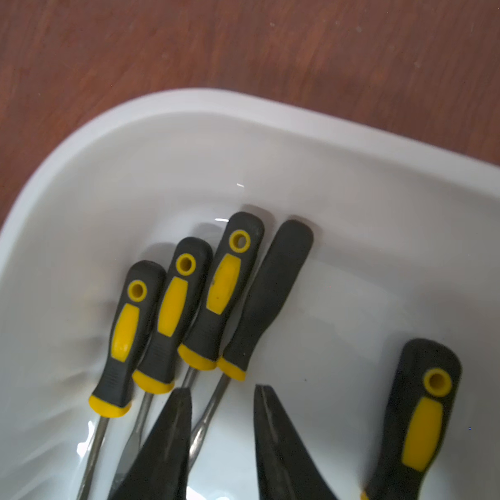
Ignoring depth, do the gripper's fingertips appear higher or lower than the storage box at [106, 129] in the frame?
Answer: Lower
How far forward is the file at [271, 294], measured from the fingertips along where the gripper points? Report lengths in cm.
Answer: 2.5 cm
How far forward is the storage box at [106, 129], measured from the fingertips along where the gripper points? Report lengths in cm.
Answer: 1.1 cm
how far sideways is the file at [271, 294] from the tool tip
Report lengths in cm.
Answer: 1.5 cm to the right
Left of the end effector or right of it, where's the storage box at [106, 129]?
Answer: Left
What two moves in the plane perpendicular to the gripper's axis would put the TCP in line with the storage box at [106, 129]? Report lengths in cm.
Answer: 3.1 cm to the left; 8.1 cm up
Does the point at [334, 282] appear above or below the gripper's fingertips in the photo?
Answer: Above
